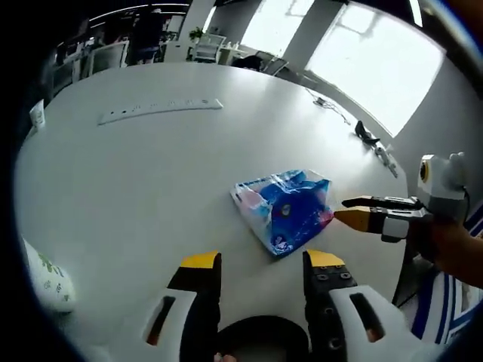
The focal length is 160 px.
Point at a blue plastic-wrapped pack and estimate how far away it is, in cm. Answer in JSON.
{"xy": [284, 207], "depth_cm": 19.3}
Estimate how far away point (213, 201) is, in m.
0.188
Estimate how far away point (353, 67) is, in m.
1.435
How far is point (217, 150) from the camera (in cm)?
24.7
